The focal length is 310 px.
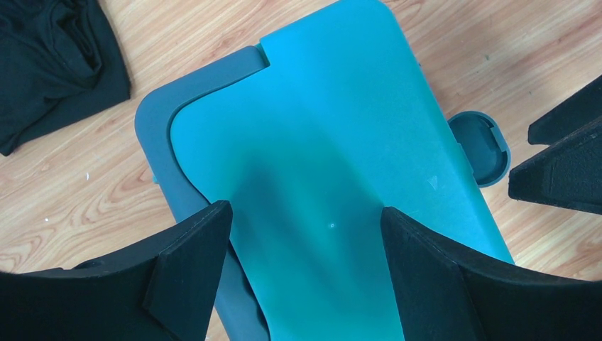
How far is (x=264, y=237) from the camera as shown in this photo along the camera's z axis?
0.153 metres

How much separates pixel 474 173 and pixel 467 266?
13.2cm

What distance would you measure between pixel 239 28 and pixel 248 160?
21.9 centimetres

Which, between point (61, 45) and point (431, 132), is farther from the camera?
point (61, 45)

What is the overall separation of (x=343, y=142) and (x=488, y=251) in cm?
8.9

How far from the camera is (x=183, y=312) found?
3.73 inches

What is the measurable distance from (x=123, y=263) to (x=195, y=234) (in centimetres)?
3.0

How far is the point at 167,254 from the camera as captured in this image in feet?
0.277

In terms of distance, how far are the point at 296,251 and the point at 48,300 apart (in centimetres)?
11.2

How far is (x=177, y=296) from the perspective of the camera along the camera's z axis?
0.091m

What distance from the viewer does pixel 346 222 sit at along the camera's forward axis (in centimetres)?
15.2

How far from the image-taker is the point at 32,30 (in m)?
0.294

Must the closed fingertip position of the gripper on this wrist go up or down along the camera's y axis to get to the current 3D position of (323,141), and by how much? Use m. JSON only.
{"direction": "up", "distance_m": 0.034}

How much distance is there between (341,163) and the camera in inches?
6.01

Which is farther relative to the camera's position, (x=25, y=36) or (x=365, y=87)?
(x=25, y=36)

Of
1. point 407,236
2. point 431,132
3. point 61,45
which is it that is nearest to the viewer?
point 407,236

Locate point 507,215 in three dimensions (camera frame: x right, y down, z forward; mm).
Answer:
(197, 41, 297)

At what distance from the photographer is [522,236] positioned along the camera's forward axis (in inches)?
11.67

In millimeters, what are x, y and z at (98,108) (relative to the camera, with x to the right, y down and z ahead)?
(-215, -68, 314)

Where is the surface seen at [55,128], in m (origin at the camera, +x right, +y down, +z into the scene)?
(-0.263, -0.048, 0.317)

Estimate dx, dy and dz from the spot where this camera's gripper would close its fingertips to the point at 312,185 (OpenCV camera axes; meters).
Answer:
(0.003, -0.013, 0.004)

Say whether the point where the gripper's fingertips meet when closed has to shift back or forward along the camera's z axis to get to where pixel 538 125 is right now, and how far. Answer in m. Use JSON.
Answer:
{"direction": "forward", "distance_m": 0.037}

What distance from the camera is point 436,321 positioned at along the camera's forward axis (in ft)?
0.282

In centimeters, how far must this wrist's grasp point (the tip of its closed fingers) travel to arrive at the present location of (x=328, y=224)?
1.4

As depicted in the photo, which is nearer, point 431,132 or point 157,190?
point 431,132

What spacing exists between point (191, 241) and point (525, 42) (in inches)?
14.04

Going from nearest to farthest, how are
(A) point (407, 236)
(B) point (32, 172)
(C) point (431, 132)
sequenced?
(A) point (407, 236), (C) point (431, 132), (B) point (32, 172)
